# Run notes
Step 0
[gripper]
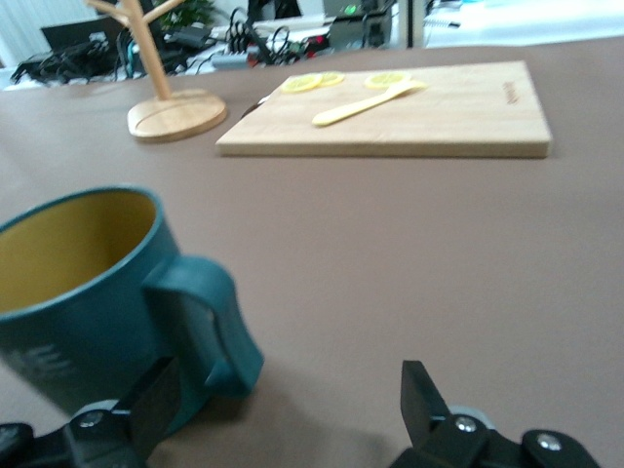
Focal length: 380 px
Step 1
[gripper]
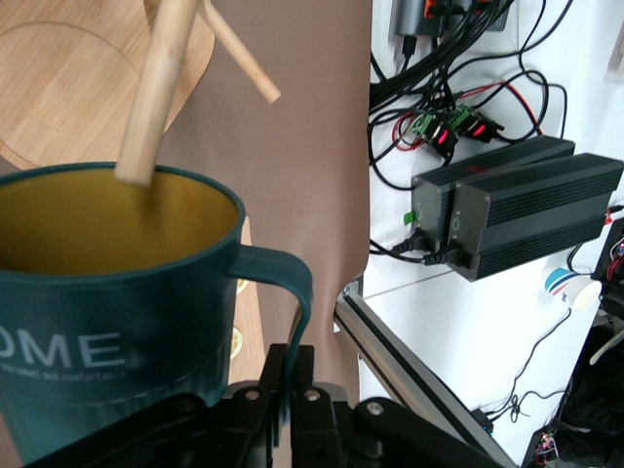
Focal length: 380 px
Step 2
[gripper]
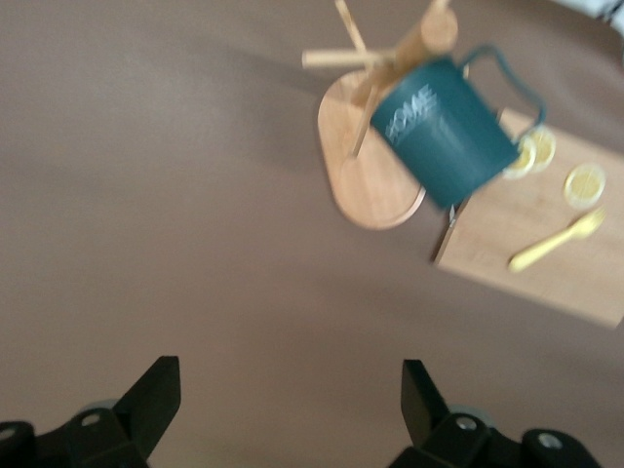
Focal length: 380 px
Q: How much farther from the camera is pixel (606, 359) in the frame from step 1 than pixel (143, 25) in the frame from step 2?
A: 84.9 cm
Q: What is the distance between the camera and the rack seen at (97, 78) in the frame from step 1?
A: about 30.7 cm
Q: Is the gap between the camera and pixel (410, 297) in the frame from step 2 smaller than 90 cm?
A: yes
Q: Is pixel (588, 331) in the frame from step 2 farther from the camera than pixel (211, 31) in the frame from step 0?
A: no
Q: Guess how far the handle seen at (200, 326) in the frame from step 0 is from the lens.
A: about 15.0 cm
